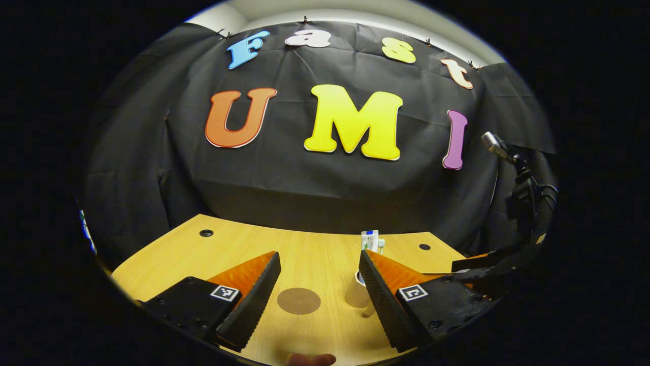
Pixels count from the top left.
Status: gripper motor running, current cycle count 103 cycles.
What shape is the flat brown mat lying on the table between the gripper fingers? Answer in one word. Round
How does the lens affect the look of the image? It is a wide fisheye view with curved distortion and black, darkened edges.
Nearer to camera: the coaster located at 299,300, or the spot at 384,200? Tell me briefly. The coaster located at 299,300 is nearer.
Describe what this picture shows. A fisheye view shows a two-fingered gripper over a wooden table with a few items on it, in front of a black cloth backdrop decorated with colourful letters.
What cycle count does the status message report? The status message reports 103 cycles.
